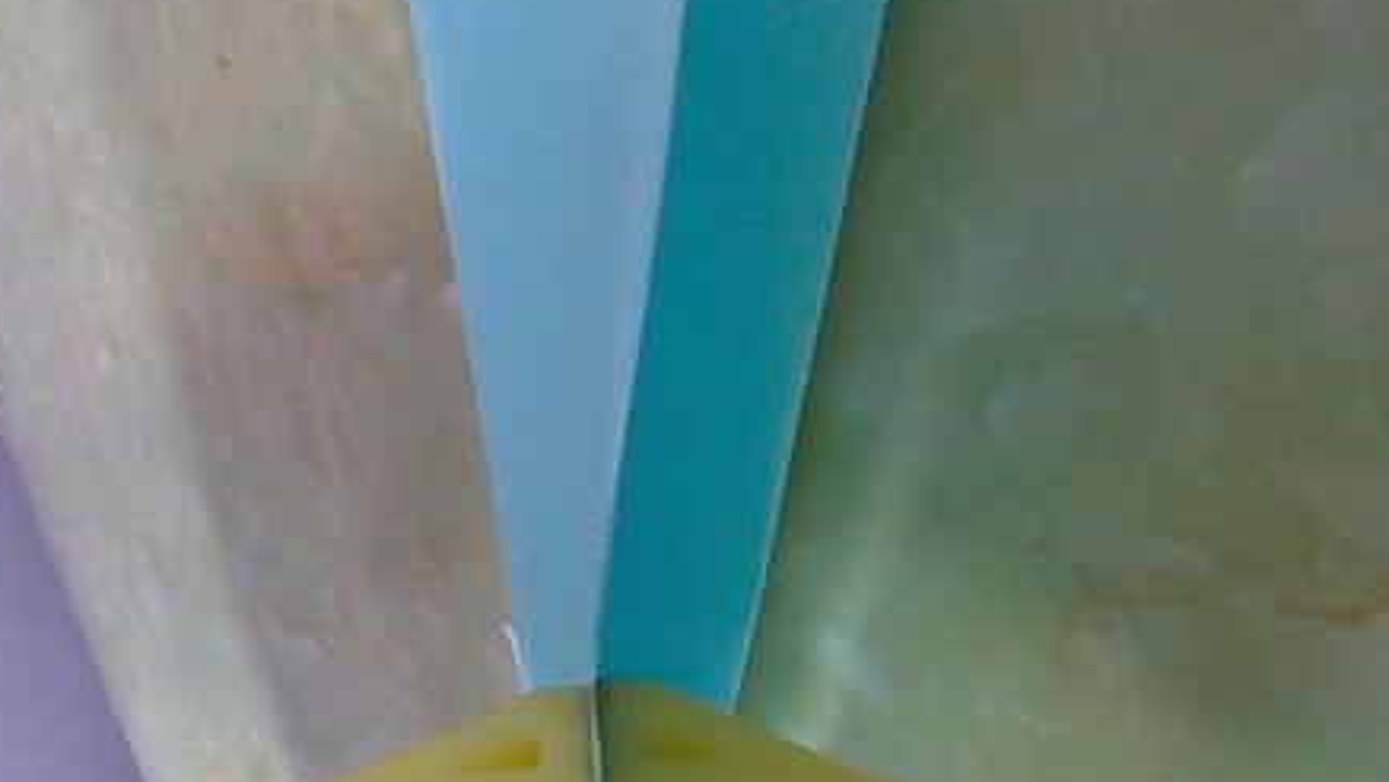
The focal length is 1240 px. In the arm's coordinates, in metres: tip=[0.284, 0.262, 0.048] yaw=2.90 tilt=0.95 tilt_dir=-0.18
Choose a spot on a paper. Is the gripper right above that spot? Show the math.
Paper: at (650, 1)
Where the gripper would land: (913, 548)
Error right in the picture: about -0.021 m
Error up in the picture: about 0.047 m
Picture right, in the arm's axes = (cos(yaw), sin(yaw)) = (cos(2.90), sin(2.90)) = (-0.971, 0.239)
Picture up, in the arm's axes = (-sin(yaw), cos(yaw)) = (-0.239, -0.971)
Move = error right * picture right + error up * picture up = -0.021 * (-0.971, 0.239) + 0.047 * (-0.239, -0.971) = (0.009, -0.051) m
Target = tip + move = (0.284, 0.262) + (0.009, -0.051) = (0.293, 0.211) m
Distance to move = sqrt(0.009^2 + (-0.051)^2) = 0.052 m
Lined up (within 0.02 m)? 0.052 >= 0.02, so no
